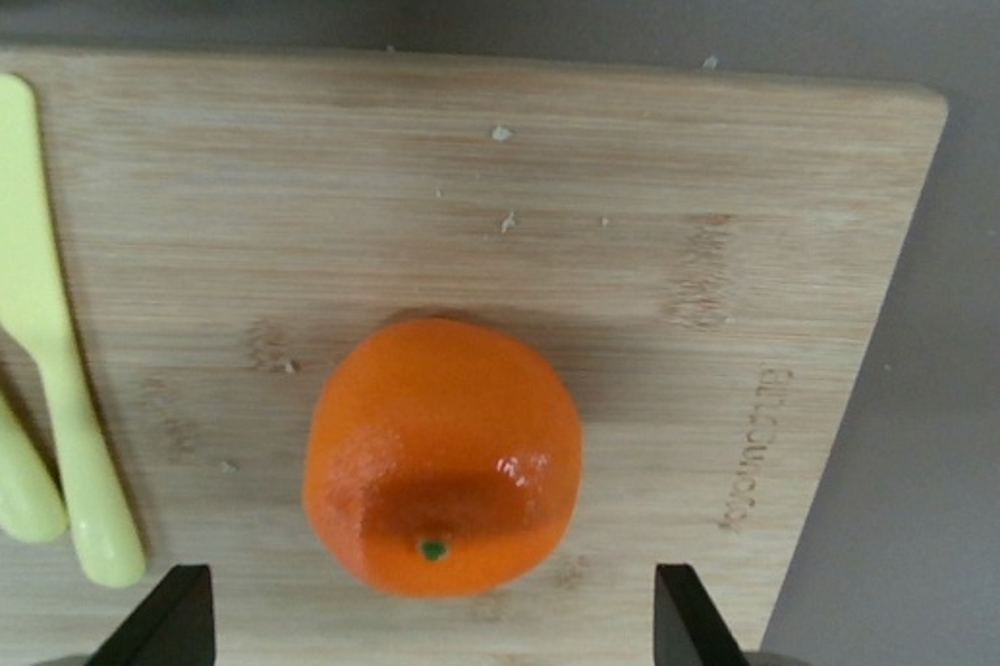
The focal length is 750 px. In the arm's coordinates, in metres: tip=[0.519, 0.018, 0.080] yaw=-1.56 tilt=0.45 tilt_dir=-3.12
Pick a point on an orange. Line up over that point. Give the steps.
Orange: pixel (441, 487)
Going straight down, the gripper lands at: (438, 522)
Gap right in the picture: about 0.001 m
Gap up in the picture: about 0.009 m
Picture right, in the arm's axes = (cos(yaw), sin(yaw)) = (cos(-1.56), sin(-1.56)) = (0.011, -1.000)
Picture up, in the arm's axes = (-sin(yaw), cos(yaw)) = (1.000, 0.011)
Move = gap right * picture right + gap up * picture up = 0.001 * (0.011, -1.000) + 0.009 * (1.000, 0.011) = (0.009, -0.001) m
Goal = tip + move = (0.519, 0.018) + (0.009, -0.001) = (0.528, 0.017) m
Distance to move = sqrt(0.009^2 + (-0.001)^2) = 0.009 m
Lined up to begin with (within 0.02 m)? 0.009 < 0.02, so yes
